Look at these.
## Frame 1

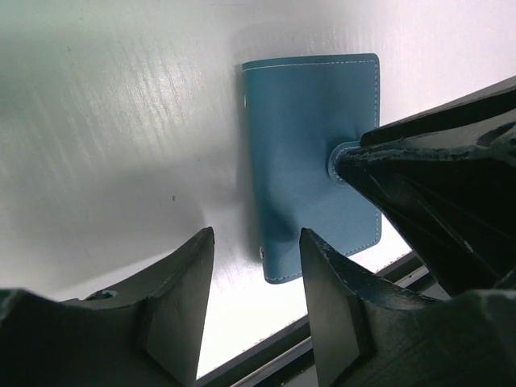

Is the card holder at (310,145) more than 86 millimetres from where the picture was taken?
Yep.
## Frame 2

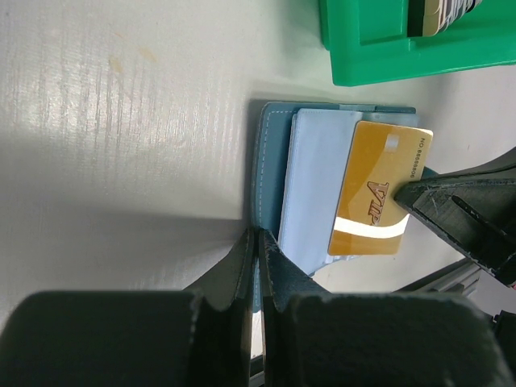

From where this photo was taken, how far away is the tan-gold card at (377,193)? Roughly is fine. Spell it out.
One hundred ninety millimetres.
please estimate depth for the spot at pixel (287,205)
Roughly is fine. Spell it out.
One hundred fifty-two millimetres.
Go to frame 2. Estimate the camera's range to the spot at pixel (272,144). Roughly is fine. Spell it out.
One hundred thirty-eight millimetres.
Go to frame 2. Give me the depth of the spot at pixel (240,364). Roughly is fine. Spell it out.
Sixty-three millimetres.
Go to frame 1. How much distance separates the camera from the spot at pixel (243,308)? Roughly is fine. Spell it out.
One hundred seventy-eight millimetres.
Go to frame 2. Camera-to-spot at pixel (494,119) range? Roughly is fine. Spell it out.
Four hundred thirty-three millimetres.
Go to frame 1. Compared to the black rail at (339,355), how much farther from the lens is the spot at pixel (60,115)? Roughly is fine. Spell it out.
Thirty-six millimetres.
